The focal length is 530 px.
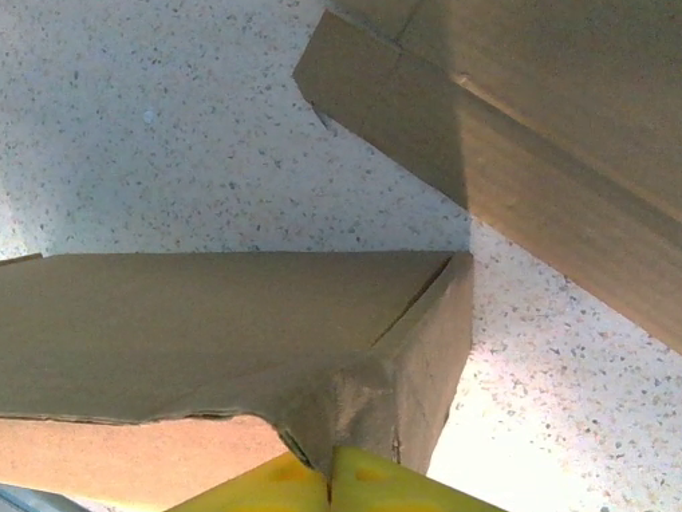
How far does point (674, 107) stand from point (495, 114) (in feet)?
0.239

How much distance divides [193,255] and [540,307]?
193 millimetres

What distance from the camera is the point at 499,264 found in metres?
0.258

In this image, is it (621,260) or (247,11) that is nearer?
(621,260)

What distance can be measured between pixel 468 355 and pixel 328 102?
149 mm

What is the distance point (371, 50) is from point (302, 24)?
0.145 feet

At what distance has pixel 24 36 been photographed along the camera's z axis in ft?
1.145

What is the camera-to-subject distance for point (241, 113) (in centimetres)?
29.9

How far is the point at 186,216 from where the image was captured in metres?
0.316

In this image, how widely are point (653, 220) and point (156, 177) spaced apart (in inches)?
10.54

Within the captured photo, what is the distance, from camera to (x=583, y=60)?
0.239 m

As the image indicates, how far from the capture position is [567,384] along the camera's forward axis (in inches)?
9.90

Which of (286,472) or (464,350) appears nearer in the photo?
(286,472)

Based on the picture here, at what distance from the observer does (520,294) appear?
10.07 inches

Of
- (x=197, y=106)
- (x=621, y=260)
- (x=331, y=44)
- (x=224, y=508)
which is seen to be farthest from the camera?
(x=197, y=106)

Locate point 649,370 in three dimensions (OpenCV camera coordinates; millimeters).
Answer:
(140, 52, 239)

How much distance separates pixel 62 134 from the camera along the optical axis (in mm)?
345

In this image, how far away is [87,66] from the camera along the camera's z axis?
1.094 ft

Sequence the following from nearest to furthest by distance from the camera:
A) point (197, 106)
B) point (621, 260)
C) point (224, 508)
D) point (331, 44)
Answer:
point (224, 508) < point (621, 260) < point (331, 44) < point (197, 106)

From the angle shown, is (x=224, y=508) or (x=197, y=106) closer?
(x=224, y=508)

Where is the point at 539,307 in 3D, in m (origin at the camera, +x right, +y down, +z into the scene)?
(0.095, 0.025, 0.253)

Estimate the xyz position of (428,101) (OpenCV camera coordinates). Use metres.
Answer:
(0.042, -0.075, 0.260)

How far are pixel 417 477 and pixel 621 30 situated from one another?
0.232 m
